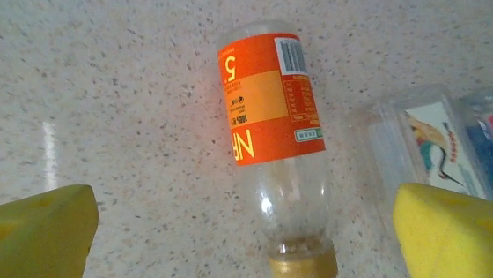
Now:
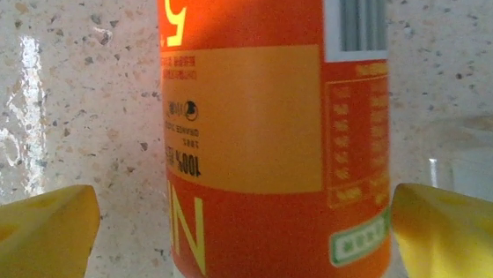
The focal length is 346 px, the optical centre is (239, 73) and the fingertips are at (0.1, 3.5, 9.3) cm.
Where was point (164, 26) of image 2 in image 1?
[226, 74]
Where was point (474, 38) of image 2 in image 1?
[365, 72]
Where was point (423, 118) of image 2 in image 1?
[347, 113]
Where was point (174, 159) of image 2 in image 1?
[236, 121]
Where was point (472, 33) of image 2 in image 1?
[363, 70]
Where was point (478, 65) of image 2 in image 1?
[369, 84]
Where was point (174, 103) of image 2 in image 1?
[234, 99]
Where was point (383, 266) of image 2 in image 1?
[320, 147]
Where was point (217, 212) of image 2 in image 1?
[255, 131]
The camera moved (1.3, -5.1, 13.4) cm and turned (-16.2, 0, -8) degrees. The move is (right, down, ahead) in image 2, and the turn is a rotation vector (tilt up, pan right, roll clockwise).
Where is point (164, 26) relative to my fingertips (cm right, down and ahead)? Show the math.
Match in image 1: (226, 74)
Lens distortion: small
Without the rotation = (226, 74) rotated by (16.2, 0, 8) degrees = (233, -28)
Disparity in x = 233 - 164 = 69 px
Pixels from centre = 233 - 239 = -6 px
Depth = (focal length * move right - pixels from centre * move ahead) / disparity = (346 * 1.3 - (-6) * 13.4) / 69 = (449.8 - (-80.4)) / 69 = 530.2 / 69 = 7.7 cm
Right of the camera = (x - centre x) * depth / focal length = (164 - 239) * 7.7 / 346 = -1.7 cm
Down from the camera = (y - centre y) * depth / focal length = (26 - 73) * 7.7 / 346 = -1.0 cm
From the fingertips = (right, down, depth) - fingertips = (-1.7, -1.0, 7.7) - (0.1, 3.5, 9.3) = (-1.8, -4.5, -1.6) cm
Between the fingers? no
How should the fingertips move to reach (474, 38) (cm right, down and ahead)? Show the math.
Match in image 1: (365, 72)
Lens distortion: small
Without the rotation = (365, 72) rotated by (16.2, 0, 8) degrees = (375, -10)
Disparity in x = 375 - 474 = -99 px
Pixels from centre = 375 - 239 = 136 px
Depth = (focal length * move right - pixels from centre * move ahead) / disparity = (346 * 1.3 - 136 * 13.4) / (-99) = (449.8 - 1822.4) / (-99) = -1372.6 / (-99) = 13.9 cm
Right of the camera = (x - centre x) * depth / focal length = (474 - 239) * 13.9 / 346 = 9.4 cm
Down from the camera = (y - centre y) * depth / focal length = (38 - 73) * 13.9 / 346 = -1.4 cm
From the fingertips = (right, down, depth) - fingertips = (9.4, -1.4, 13.9) - (0.1, 3.5, 9.3) = (9.3, -4.9, 4.6) cm
Between the fingers? no
